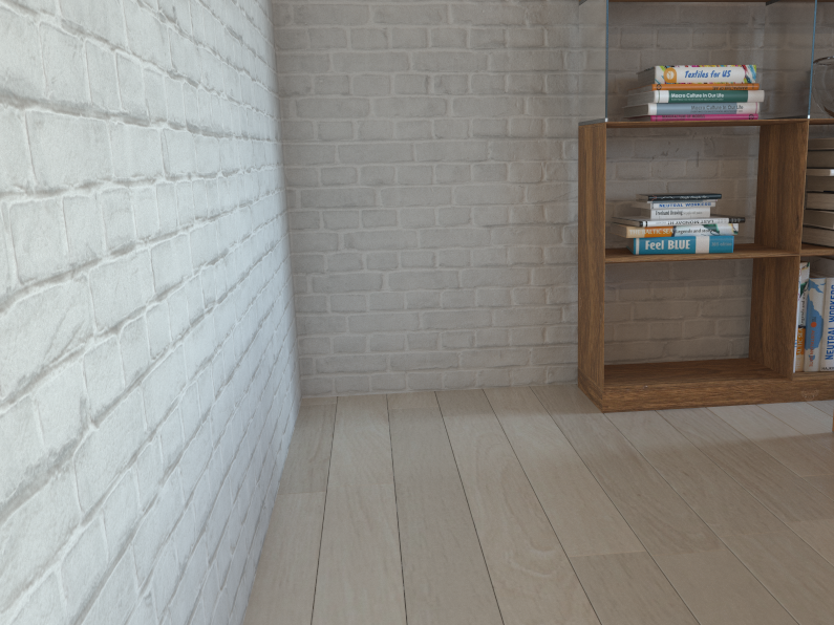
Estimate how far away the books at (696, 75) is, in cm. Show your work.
Endpoints: (637, 75), (756, 74)
Actual size ≈ 39.1 cm
Size in the image = sqrt((756 - 637)^2 + (75 - 74)^2) = 119 px
Focal length ≈ 910 px
Depth = focal length * actual size / size in the image = 910 * 39.1 / 119 = 299.0 cm
